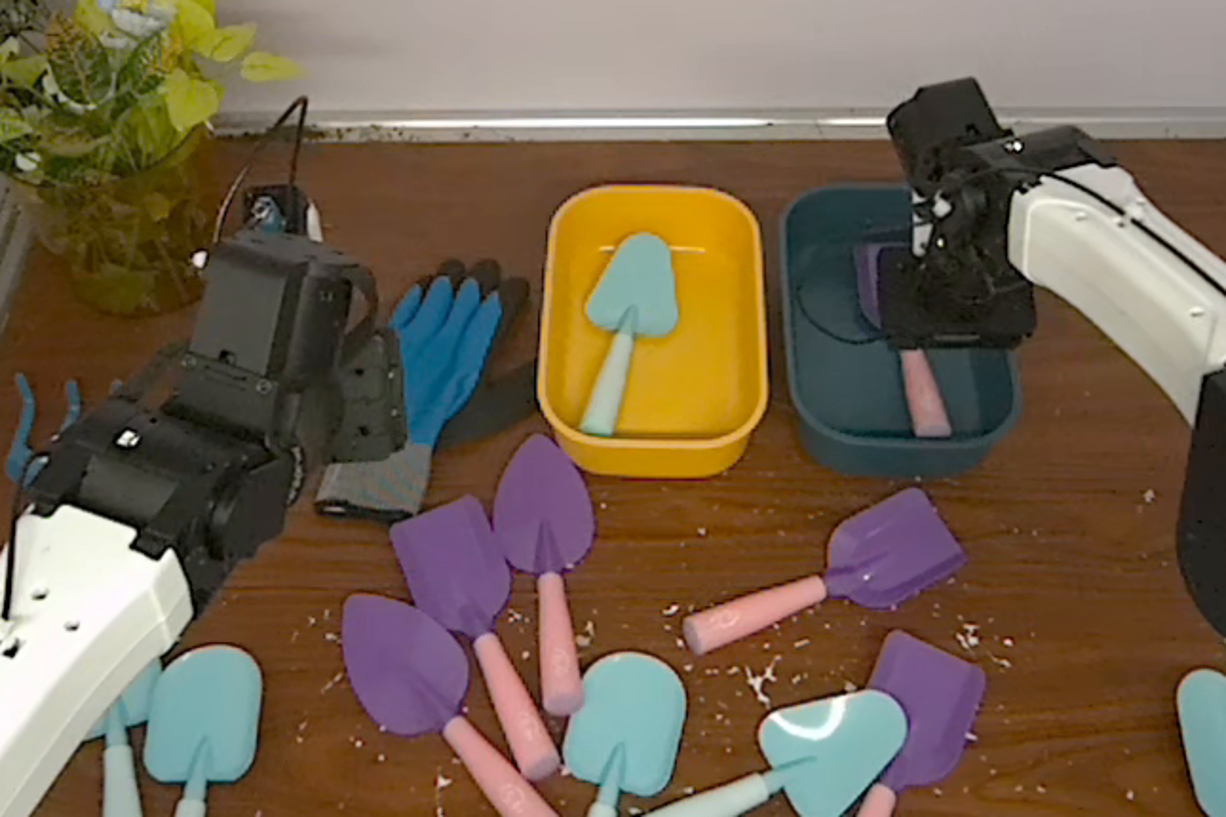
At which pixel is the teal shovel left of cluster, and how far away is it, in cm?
(637, 291), 110.5 cm
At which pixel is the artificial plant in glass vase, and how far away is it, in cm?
(95, 78), 99.7 cm
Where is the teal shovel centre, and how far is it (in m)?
(618, 741), 0.881 m
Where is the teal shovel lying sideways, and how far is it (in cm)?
(823, 751), 87.6 cm
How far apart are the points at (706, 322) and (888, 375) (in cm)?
14.7
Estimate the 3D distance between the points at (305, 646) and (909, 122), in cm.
52.5
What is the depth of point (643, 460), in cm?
100.4
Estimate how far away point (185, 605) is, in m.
0.535
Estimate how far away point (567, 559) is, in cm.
96.4
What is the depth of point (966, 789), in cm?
86.5
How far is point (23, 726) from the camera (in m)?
0.465
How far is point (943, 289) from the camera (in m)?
0.870
